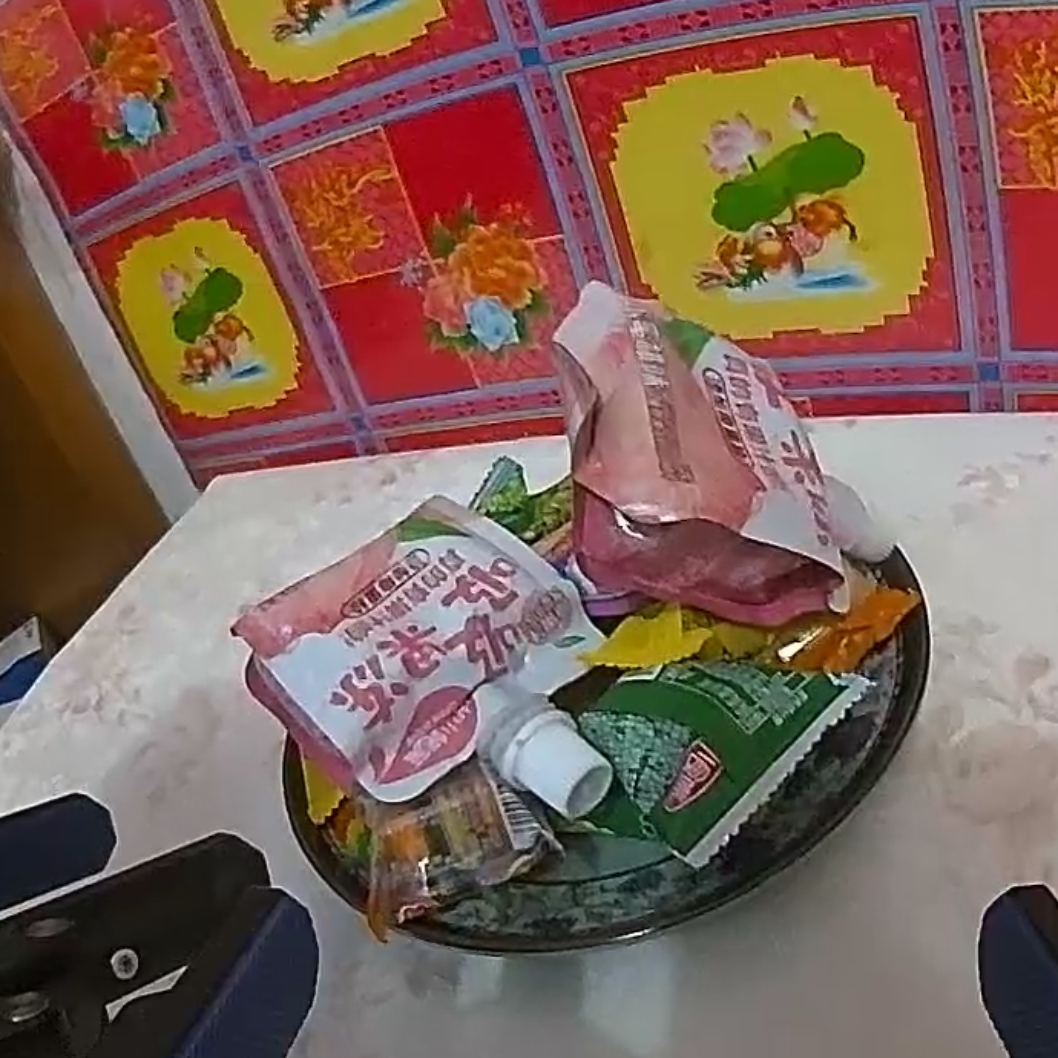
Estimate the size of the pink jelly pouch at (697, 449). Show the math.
Real size ~ 6.6 cm
Opposite edges: (685, 321), (714, 614)
Size in pixels = sqrt((714 - 685)**2 + (614 - 321)**2) = 294 px
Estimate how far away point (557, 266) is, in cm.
35.8
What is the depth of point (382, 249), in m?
0.373
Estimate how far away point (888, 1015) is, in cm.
17.3
